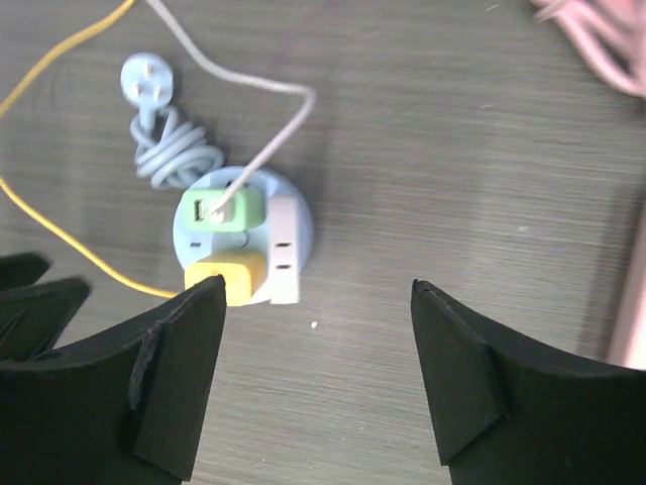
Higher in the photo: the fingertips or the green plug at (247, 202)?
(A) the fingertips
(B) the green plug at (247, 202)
(B)

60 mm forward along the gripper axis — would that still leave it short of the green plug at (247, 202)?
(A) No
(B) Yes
(B)

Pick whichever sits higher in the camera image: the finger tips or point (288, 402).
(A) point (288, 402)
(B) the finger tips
(B)

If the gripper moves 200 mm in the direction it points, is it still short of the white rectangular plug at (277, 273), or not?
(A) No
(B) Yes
(A)

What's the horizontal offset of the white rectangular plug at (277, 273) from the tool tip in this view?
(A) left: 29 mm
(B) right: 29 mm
(A)

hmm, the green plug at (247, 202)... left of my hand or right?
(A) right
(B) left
(B)

